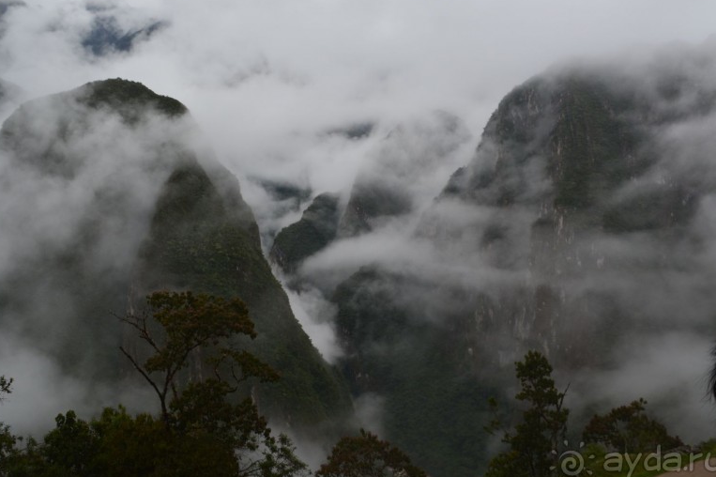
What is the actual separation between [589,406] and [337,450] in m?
61.4

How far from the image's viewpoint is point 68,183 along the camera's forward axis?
7449 centimetres

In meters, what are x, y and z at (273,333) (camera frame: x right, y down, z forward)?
(-10.73, 12.08, 72.00)

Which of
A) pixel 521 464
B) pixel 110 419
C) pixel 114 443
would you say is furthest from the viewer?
pixel 521 464

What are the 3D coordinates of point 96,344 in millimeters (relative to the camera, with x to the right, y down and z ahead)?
(-29787, 12010, 64337)

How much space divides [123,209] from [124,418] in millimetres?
64272

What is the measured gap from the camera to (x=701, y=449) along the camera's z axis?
22.7 meters

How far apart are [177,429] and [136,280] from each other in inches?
2230

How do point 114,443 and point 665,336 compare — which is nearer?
point 114,443

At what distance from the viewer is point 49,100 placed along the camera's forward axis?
258 feet

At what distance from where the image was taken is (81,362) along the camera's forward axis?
6261cm

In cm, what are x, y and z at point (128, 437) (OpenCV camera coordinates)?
(-553, 477, 1361)

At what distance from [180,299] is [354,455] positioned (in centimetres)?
983

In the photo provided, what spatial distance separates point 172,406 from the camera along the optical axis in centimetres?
1448

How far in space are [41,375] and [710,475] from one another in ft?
206

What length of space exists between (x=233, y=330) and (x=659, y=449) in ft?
49.5

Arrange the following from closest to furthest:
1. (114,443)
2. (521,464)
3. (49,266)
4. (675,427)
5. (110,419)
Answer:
(114,443)
(110,419)
(521,464)
(675,427)
(49,266)

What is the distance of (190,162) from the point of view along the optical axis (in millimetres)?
78046

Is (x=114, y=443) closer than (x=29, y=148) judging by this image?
Yes

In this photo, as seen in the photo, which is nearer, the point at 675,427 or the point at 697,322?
the point at 675,427

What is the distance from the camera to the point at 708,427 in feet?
183

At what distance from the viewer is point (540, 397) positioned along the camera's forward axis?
23.5 metres

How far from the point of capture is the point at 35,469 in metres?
14.1
